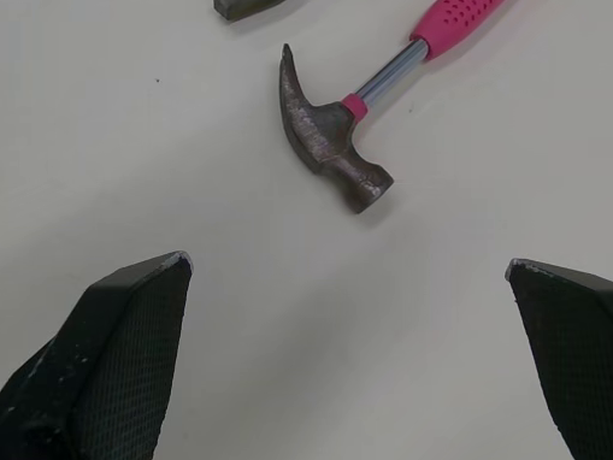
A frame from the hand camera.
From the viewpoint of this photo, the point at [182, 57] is 19.4 cm away.
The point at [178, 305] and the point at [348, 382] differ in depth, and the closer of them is the point at [178, 305].
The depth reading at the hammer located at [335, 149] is 18.3 cm.
